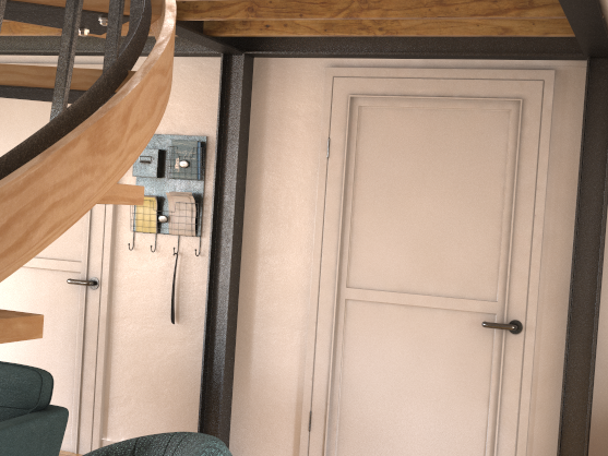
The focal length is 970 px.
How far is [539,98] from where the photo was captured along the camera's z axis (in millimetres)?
4780

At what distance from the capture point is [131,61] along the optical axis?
6.46 feet

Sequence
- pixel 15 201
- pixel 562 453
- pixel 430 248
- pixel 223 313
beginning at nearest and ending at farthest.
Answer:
pixel 15 201 < pixel 562 453 < pixel 430 248 < pixel 223 313

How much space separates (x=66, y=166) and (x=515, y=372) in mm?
3617

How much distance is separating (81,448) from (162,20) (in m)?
3.97

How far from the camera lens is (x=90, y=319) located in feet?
18.7

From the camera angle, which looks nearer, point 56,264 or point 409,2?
point 409,2

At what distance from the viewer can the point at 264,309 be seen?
533 cm

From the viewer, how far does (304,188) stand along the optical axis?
207 inches

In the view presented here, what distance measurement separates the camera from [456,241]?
4.94 m

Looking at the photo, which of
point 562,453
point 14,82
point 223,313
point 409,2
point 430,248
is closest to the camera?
point 14,82

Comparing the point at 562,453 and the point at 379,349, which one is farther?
the point at 379,349

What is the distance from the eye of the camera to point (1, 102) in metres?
5.94

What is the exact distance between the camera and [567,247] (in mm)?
4760

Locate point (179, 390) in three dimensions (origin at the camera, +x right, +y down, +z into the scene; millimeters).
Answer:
(-711, 927, 5515)

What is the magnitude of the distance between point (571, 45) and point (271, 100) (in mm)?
1616

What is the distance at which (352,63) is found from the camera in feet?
16.9

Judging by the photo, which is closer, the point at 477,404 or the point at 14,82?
the point at 14,82

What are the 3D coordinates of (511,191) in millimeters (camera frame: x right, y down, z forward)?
(1037, -183, 4836)

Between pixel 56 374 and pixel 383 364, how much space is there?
6.70 ft

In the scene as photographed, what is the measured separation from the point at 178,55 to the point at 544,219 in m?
2.21

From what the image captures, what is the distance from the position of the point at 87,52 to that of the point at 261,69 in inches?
41.2

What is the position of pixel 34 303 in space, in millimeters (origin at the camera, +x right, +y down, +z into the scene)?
(-1631, 460, 5854)
